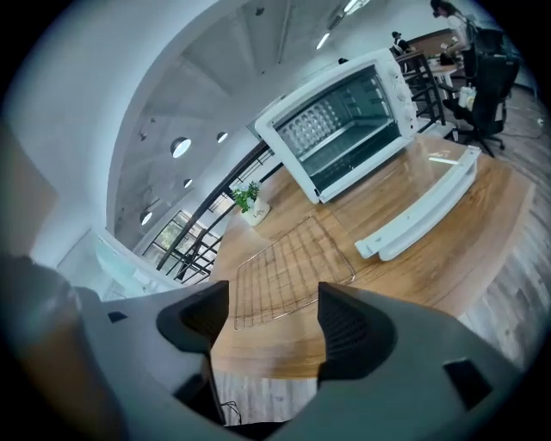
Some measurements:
Q: the depth at the surface at 389,249 in cm? Round it. Answer in JSON.
A: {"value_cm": 16}
Q: Report the depth value at the surface at 294,224. Give it in cm. Round it. Answer in JSON.
A: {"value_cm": 40}
Q: If I'm looking through this camera, how far away is the surface at 180,152 in cm? Round it. Answer in JSON.
A: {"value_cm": 247}
Q: Is the surface at 217,181 less than 300 cm from the camera? Answer in JSON.
A: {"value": false}
Q: Compute the norm of the vector from the surface at 389,249 to the surface at 217,181. Give it in cm. Round it. Answer in JSON.
A: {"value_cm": 590}
Q: Check if the surface at 348,215 is closer to camera than the surface at 157,171. Answer in JSON.
A: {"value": true}
